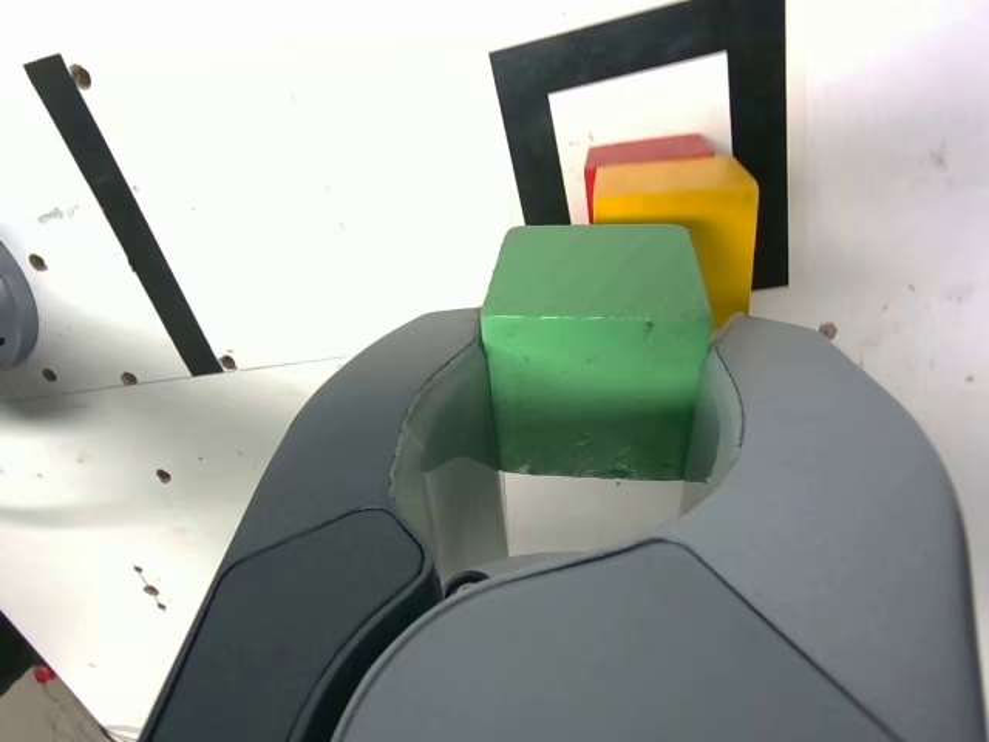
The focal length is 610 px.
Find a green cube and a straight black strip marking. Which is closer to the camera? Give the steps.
Green cube: pixel (595, 316), depth: about 9.9 cm
Straight black strip marking: pixel (50, 76), depth: about 24.8 cm
Depths: 9.9 < 24.8
Answer: green cube
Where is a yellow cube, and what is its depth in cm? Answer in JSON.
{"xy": [705, 194], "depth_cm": 14.9}
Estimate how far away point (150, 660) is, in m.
0.466
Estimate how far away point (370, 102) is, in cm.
23.0
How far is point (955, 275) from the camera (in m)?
0.224
